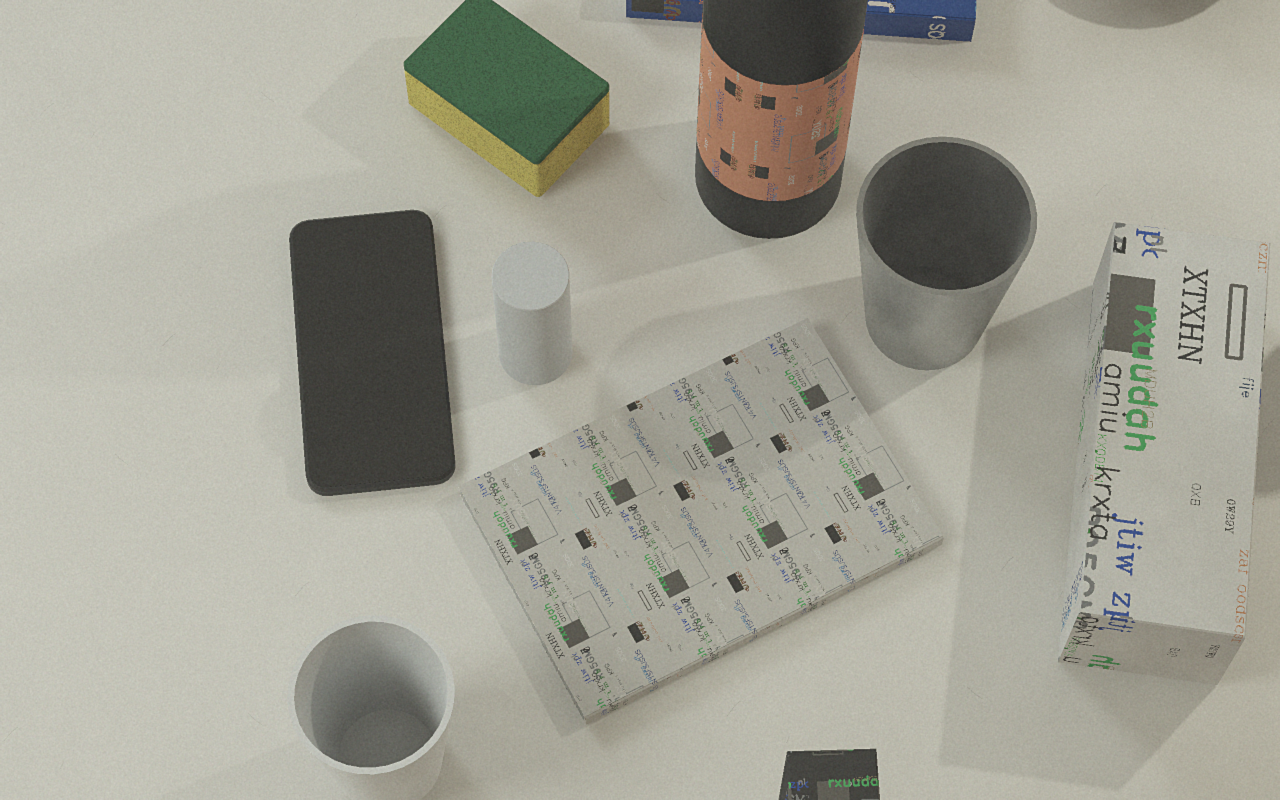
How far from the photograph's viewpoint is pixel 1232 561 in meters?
1.268

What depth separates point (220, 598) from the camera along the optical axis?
1.330 m

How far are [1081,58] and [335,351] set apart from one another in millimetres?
423

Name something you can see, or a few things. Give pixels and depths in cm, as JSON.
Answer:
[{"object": "book", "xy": [698, 519], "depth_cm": 133.8}, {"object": "cup", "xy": [939, 242], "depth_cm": 138.4}]

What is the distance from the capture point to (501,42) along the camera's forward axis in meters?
1.415

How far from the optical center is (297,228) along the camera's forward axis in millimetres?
1406

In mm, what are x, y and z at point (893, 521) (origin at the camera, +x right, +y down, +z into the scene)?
(123, 59, 1338)

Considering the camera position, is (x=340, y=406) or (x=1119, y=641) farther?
(x=340, y=406)

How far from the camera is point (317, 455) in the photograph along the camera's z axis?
1.353 meters

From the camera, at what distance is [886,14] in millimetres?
1447

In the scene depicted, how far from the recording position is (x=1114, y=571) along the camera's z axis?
4.153 ft

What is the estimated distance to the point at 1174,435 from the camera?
4.248ft

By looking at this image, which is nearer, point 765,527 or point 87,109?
point 765,527

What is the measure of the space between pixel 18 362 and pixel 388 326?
18.6 centimetres

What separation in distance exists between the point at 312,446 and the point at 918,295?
306 mm

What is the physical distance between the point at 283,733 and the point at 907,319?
355mm

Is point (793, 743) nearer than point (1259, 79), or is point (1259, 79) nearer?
point (793, 743)

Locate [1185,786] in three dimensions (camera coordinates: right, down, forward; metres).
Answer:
(0.255, 0.181, 1.293)
